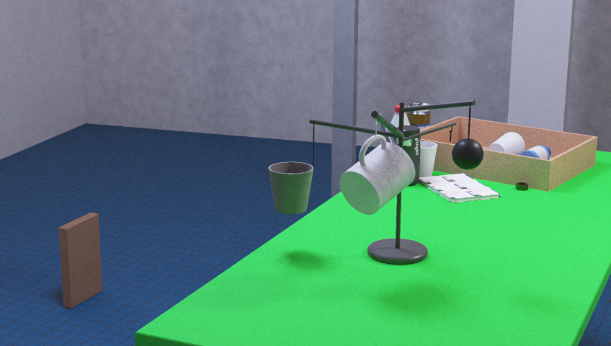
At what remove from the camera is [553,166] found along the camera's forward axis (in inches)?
95.33

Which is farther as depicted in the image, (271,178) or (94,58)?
(94,58)

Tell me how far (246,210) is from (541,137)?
1.971 meters

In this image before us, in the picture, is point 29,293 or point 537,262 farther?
point 29,293

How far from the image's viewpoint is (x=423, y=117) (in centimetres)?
273.4

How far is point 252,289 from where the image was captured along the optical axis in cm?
183.2

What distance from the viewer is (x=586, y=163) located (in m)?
2.598

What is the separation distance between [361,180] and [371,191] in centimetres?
2.6

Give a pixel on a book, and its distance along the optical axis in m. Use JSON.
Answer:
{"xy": [458, 188], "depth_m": 2.411}

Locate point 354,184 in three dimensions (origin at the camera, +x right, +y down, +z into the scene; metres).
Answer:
(0.086, 0.020, 1.816)

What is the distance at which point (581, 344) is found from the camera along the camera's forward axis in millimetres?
3172

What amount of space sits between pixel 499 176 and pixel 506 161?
45 millimetres

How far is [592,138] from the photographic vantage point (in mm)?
2621

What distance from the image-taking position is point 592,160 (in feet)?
8.636

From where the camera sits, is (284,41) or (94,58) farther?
(94,58)

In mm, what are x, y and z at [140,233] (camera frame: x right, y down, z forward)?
(-670, 244, 4163)

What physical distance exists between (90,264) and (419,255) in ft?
5.903

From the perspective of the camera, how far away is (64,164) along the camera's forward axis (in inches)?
203.42
